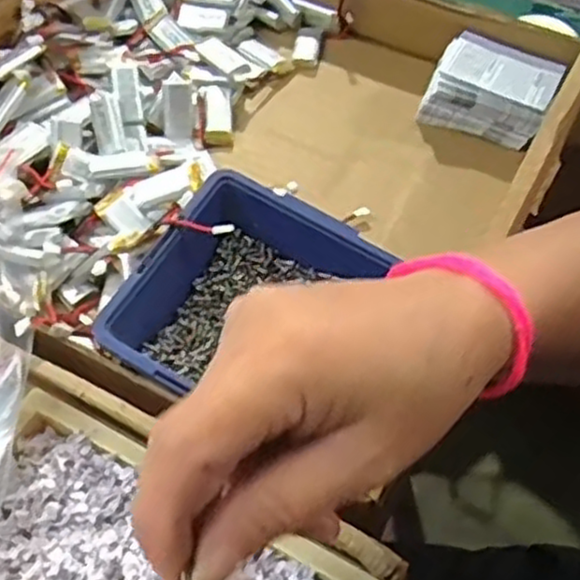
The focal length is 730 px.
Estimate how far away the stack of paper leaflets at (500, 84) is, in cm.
49.2
